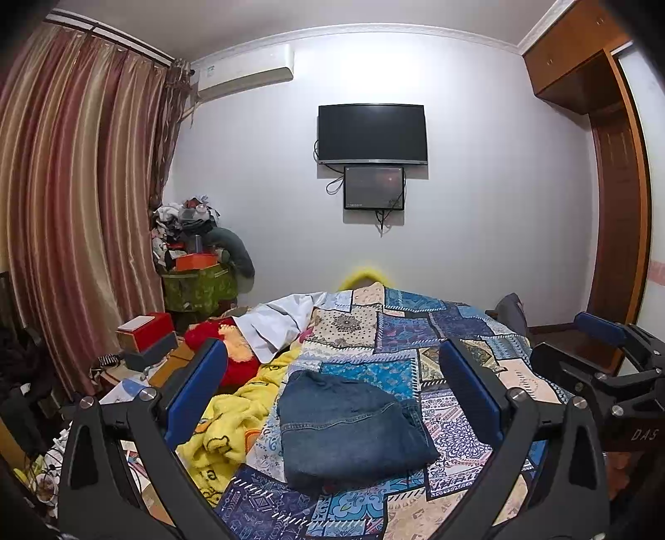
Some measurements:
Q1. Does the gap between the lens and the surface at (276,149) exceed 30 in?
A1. Yes.

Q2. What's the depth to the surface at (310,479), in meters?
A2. 0.304 m or so.

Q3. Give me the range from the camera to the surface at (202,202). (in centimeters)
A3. The surface at (202,202) sits about 171.8 cm away.

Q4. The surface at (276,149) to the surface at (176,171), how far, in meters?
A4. The distance is about 1.003 m.

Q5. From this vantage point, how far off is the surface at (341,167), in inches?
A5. 66.5 in or so.

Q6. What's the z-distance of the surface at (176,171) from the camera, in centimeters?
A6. About 187.3 cm.

